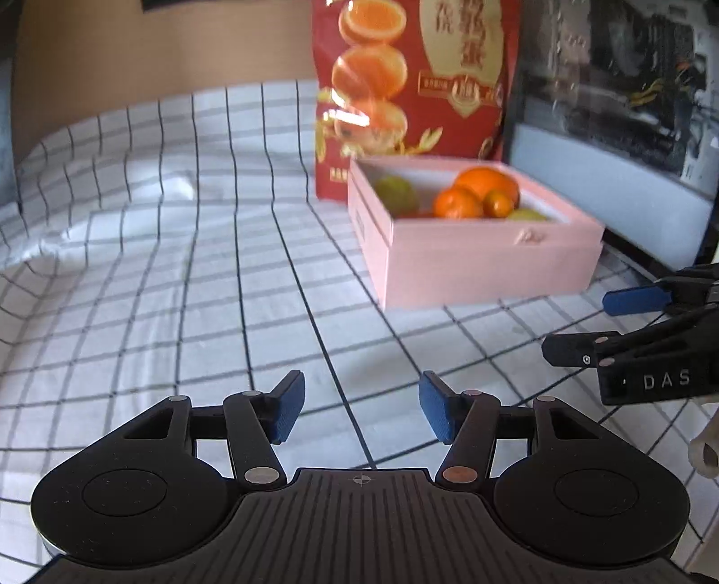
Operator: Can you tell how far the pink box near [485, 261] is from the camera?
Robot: ~22.3 centimetres.
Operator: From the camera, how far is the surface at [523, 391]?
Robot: ~17.5 centimetres.
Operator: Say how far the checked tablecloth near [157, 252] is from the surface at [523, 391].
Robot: ~35.4 centimetres.
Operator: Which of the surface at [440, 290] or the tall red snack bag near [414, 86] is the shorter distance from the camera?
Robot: The surface at [440, 290].
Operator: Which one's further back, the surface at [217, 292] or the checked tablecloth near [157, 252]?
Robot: The checked tablecloth near [157, 252].
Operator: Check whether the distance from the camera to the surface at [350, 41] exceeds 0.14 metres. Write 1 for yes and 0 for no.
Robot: 1
